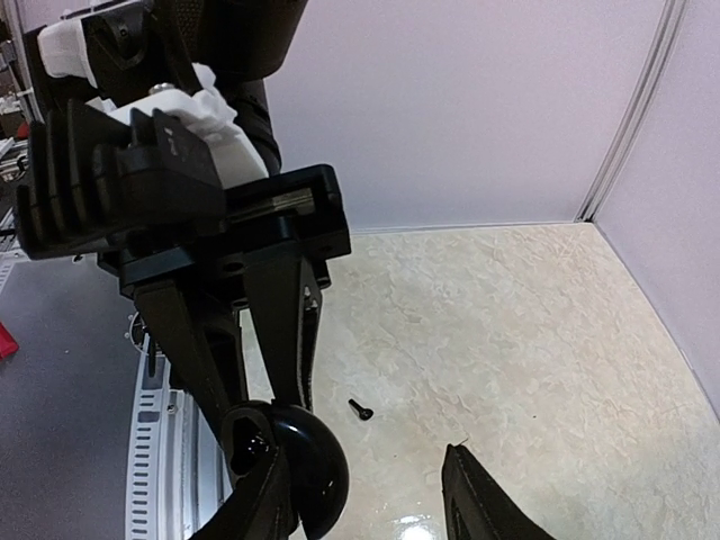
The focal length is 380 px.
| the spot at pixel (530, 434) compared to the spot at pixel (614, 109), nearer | spot at pixel (530, 434) |
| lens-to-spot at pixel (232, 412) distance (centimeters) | 12 |
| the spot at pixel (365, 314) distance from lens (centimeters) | 52 |
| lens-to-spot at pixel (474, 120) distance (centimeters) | 57 |
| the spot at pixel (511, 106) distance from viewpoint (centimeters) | 55 |
